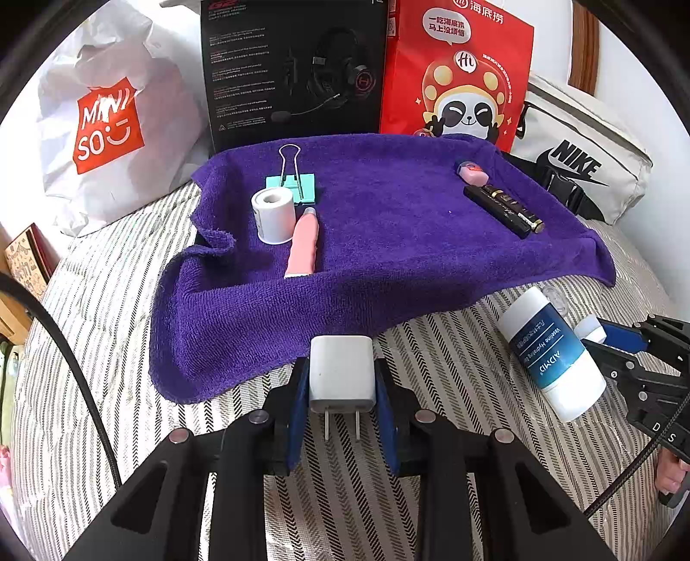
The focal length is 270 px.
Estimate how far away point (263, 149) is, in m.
0.23
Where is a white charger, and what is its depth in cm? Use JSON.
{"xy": [342, 371], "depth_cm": 10.2}
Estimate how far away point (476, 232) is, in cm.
19.6
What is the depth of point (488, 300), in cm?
15.5
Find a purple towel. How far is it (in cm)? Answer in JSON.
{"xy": [388, 242], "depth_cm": 18.1}
